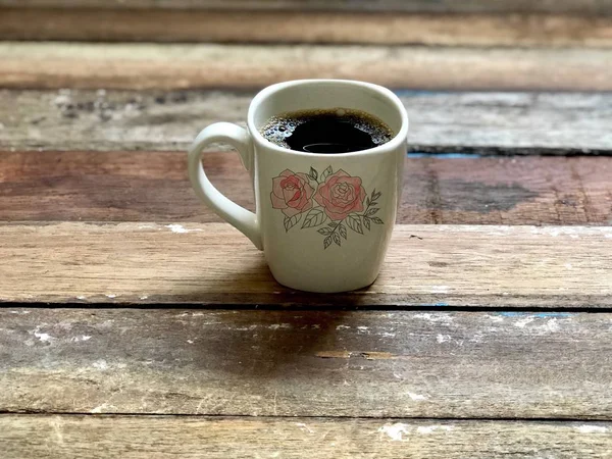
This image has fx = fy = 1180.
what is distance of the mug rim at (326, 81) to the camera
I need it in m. Maybe 0.663 m.
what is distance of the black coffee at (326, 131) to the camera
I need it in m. Maybe 0.657 m.
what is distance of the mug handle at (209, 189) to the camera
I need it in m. Maybe 0.653 m.
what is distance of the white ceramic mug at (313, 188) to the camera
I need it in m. Maybe 0.606 m.
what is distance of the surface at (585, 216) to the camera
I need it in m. Maybe 0.710 m.
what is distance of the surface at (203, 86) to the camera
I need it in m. Maybe 0.857 m.
